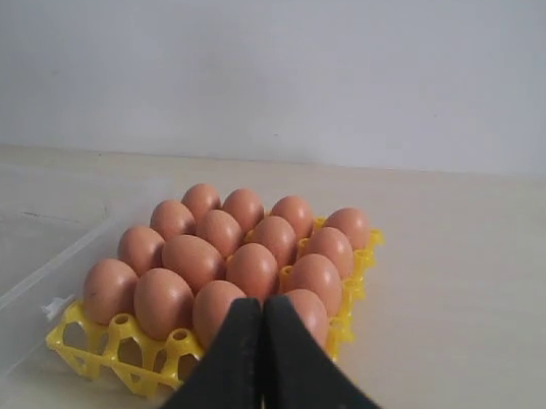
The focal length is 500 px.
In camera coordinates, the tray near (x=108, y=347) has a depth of 34.8 cm.
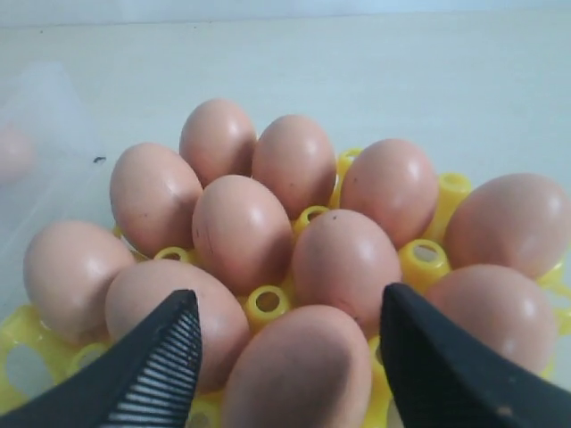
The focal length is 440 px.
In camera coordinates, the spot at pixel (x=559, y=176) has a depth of 27.1 cm.
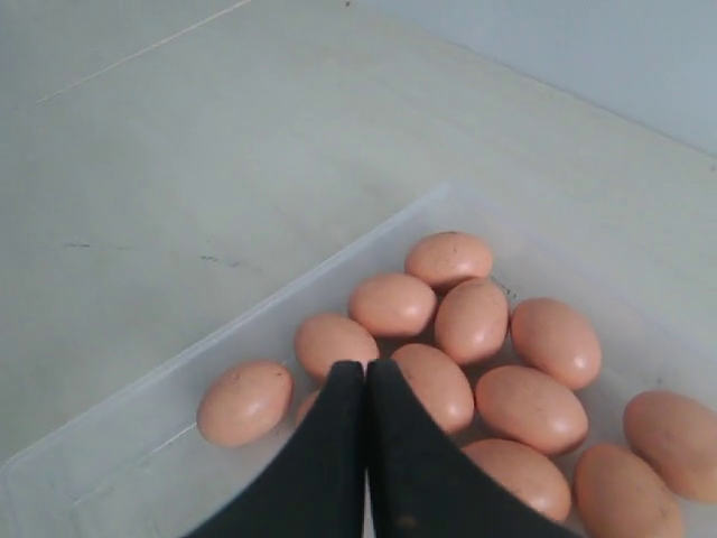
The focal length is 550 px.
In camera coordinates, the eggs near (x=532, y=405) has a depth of 28.6 cm.
